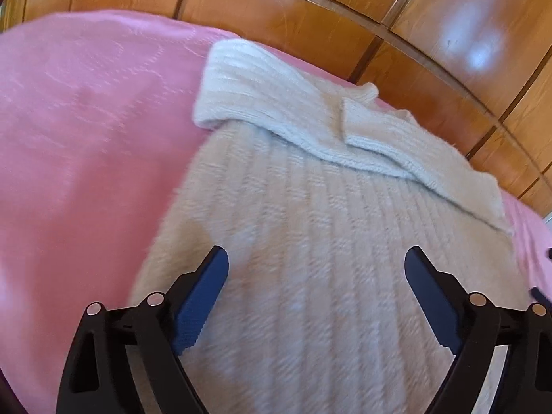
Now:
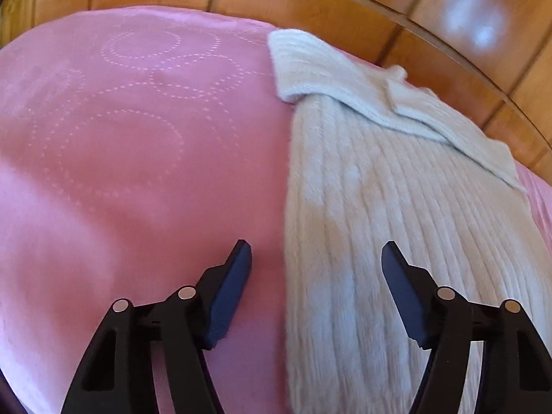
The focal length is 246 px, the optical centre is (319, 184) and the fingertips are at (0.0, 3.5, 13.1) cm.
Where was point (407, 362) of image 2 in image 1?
out of view
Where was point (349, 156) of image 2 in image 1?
[249, 207]
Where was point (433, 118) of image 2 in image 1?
[397, 150]
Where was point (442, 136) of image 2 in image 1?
[407, 172]
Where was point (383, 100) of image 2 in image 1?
[333, 127]
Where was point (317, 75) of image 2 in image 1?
[237, 95]
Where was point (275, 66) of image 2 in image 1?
[202, 83]
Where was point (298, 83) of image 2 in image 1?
[212, 106]
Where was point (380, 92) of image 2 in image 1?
[333, 116]
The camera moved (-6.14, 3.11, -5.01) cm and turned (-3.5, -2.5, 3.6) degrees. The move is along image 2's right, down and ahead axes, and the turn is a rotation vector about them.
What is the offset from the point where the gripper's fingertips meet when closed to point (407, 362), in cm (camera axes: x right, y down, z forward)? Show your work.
In image 1: out of view, so can't triangulate
Depth by eye ≈ 10.5 cm
Right of the camera ≈ 5.0 cm
Down from the camera ≈ 10.0 cm
Offset = (right, down, depth) − fingertips = (5.0, 10.0, 10.5) − (0.0, 3.5, 13.1) = (5.0, 6.5, -2.6) cm
If I closed now, would that point be between the fingertips? no
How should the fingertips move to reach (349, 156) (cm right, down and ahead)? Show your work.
In image 1: (249, 207)
Lens distortion: small
Corrected for the turn = (249, 207) rotated by (3.5, 2.5, -3.6) degrees = (262, 196)
Shift in x = 262 − 349 = -87 px
Pixels from centre = 262 − 319 = -57 px
Depth = (focal length × move right − pixels from centre × move ahead) ÷ shift = (246 × (-6.14) − (-57) × (-5.01)) ÷ (-87) = (-1510.44 − 285.57) ÷ (-87) = -1796.01 ÷ (-87) = 20.6 cm
Right of the camera = (x − centre x) × depth ÷ focal length = (349 − 319) × 20.6 ÷ 246 = 2.5 cm
Down from the camera = (y − centre y) × depth ÷ focal length = (156 − 184) × 20.6 ÷ 246 = -2.3 cm
Offset = (right, down, depth) − fingertips = (2.5, -2.3, 20.6) − (0.0, 3.5, 13.1) = (2.5, -5.8, 7.5) cm
If I closed now, would that point be between the fingertips? no
